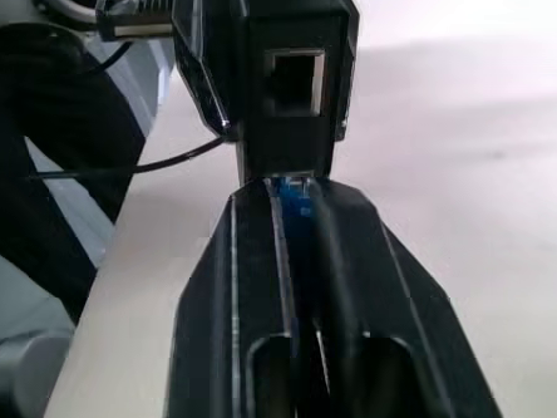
### Measure how far pixel (323, 172) and pixel (131, 21) are from each other. (Unit: m) Leave out the unit.
0.08

### Distance from pixel (272, 126) to the box at (280, 77) in m? Leave out the unit.
0.01

### Could you estimate how far the box at (280, 77) is from the camera in m? Leave out the unit.
0.10

### distance from camera to pixel (307, 157) in m? Leave out the unit.
0.11

